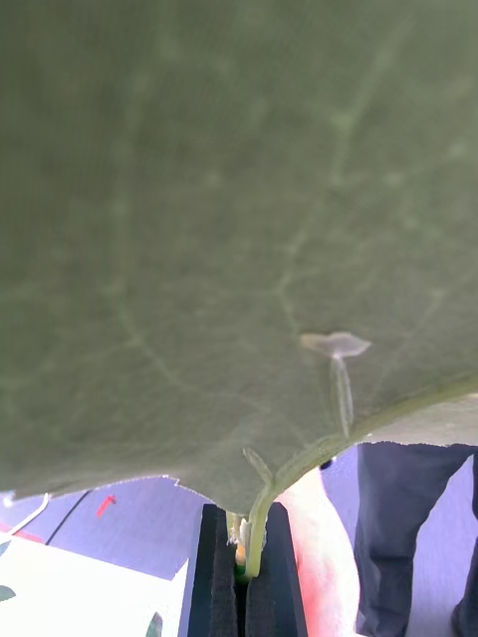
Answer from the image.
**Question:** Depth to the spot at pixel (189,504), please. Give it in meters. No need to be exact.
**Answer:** 1.4 metres

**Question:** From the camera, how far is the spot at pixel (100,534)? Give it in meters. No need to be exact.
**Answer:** 1.3 metres

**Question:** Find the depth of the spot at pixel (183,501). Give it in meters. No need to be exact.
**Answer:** 1.4 metres

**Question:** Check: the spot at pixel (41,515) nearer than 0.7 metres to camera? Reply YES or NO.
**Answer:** NO

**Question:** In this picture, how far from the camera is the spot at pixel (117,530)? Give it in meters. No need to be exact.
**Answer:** 1.3 metres

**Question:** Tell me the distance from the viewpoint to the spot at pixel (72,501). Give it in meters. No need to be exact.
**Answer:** 1.4 metres

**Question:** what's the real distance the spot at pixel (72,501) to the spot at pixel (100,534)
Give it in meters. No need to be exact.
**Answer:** 0.2 metres

